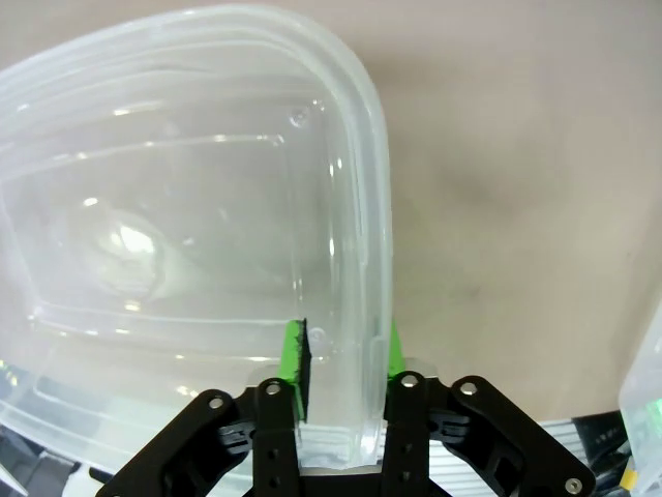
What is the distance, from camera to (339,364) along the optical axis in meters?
0.219

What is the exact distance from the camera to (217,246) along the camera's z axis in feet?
0.676

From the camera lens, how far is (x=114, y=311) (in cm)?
23.3

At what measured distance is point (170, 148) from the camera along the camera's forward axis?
0.181m

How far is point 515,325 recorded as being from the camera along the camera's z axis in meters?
0.213

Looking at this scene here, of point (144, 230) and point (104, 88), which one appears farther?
point (144, 230)

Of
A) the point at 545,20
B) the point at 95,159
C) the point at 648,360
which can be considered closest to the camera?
the point at 545,20

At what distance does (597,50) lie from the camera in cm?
13.3

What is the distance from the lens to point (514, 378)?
234 mm

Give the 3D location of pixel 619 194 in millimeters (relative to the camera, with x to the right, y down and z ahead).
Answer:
(162, -35, 166)

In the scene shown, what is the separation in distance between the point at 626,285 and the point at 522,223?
3.84 inches

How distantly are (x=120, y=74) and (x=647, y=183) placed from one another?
0.298 metres

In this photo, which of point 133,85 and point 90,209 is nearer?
point 133,85

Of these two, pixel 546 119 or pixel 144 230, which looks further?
pixel 144 230

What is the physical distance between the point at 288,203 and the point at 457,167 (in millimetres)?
87

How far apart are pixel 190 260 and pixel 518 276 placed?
0.191 m

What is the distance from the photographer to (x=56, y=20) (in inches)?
5.82

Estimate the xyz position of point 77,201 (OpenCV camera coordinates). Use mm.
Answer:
(-161, -35, 198)

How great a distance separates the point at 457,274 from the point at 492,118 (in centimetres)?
8.6

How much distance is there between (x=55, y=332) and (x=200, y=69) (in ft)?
0.829

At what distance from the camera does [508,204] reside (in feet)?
0.585

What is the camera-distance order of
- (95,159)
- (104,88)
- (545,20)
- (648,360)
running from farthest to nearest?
(648,360)
(95,159)
(104,88)
(545,20)

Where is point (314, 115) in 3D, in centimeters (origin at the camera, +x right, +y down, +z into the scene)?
(-0.7, -6.4, 16.2)
